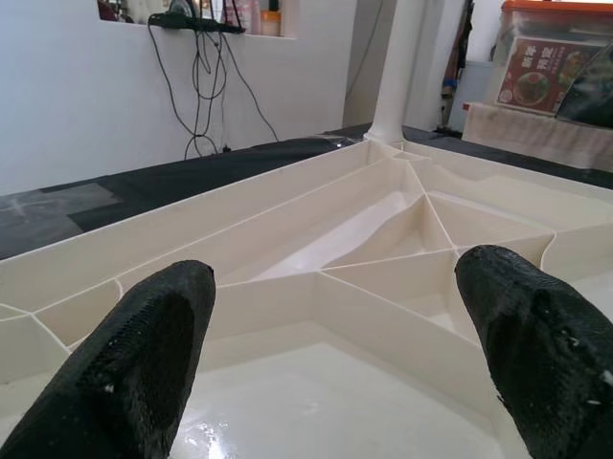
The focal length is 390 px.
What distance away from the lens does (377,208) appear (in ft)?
1.07

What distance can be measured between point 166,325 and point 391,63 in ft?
1.30

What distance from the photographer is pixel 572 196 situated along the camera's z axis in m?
0.34

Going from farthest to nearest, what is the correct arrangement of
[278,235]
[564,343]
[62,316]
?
1. [278,235]
2. [62,316]
3. [564,343]

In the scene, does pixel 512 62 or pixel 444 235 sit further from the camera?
pixel 512 62

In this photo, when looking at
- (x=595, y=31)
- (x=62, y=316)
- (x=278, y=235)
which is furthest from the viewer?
(x=595, y=31)

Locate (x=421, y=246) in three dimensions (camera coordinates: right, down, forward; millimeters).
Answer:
(86, 17, 291)

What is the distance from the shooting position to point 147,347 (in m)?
0.07

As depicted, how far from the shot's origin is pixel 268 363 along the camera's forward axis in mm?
164

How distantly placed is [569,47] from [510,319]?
48.28 inches

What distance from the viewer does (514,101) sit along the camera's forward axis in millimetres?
1122

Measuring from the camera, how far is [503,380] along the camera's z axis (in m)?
0.08

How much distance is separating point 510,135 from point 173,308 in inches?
49.51

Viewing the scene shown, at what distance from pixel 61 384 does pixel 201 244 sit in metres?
0.15

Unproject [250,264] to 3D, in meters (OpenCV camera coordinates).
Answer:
(-0.035, 0.024, 0.234)

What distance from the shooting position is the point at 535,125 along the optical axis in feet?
3.56

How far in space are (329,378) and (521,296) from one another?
0.348 ft

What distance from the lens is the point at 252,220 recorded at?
237 millimetres

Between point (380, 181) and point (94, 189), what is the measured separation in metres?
0.26

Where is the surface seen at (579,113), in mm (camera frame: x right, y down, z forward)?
(717, -293, 1016)

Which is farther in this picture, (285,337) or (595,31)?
(595,31)

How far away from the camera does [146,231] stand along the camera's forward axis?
214 millimetres
